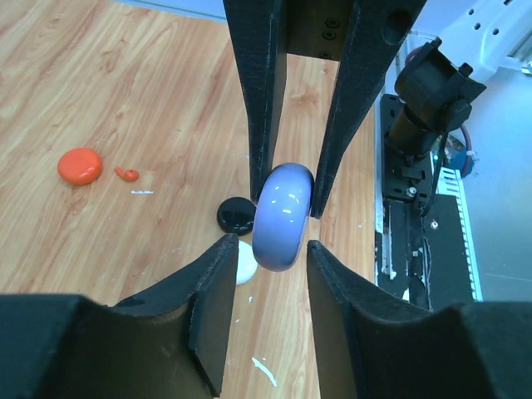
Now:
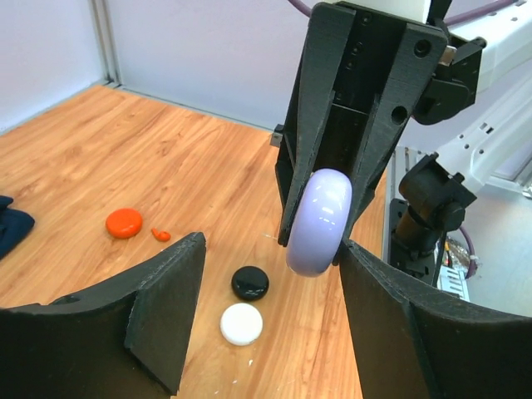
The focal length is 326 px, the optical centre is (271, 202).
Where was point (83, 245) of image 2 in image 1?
[39, 199]
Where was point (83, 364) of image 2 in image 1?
on the gripper
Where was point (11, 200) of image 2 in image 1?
out of view
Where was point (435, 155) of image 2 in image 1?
[438, 41]
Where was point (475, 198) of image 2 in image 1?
[483, 89]
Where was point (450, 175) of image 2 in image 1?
[456, 67]
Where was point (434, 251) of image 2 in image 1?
[430, 152]
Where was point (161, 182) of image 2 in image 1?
[114, 107]
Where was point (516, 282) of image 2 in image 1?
[512, 174]
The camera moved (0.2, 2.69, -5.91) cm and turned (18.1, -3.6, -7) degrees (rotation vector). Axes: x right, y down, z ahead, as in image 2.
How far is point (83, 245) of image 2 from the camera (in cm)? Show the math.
Match in image 1: (39, 199)
Lens distortion: small
Corrected for the turn = (39, 199) rotated by (-18.1, 3.6, 7) degrees = (57, 275)
Disparity in y = 275 - 245 = 30 px
Pixels from centre = 275 - 202 = 73 px
Depth = (focal length * move down - pixels from centre * move ahead) / disparity = (326 * 2.69 - 73 * (-5.91)) / 30 = (876.94 - (-431.43)) / 30 = 1308.37 / 30 = 43.6 cm
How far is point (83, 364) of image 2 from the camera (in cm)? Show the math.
Match in image 1: it moves with the camera, so can't triangulate
Depth by eye ≈ 6.0 cm
